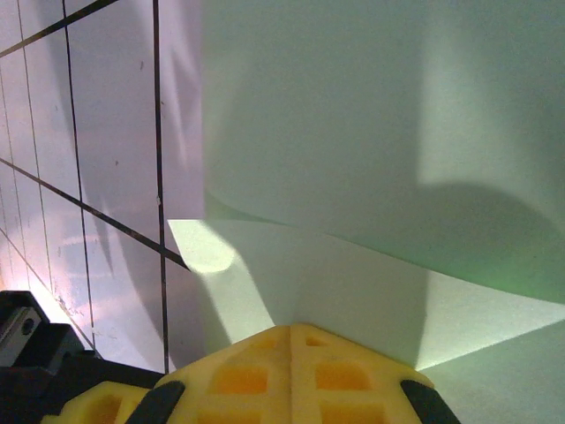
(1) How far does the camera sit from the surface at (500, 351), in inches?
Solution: 2.4in
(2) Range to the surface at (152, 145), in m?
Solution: 0.137m
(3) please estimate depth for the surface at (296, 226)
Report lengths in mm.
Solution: 89mm
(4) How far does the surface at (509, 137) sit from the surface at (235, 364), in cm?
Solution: 6.5cm
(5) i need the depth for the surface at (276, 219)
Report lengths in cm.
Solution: 9.4cm
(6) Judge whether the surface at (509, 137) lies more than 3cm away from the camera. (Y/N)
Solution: Y
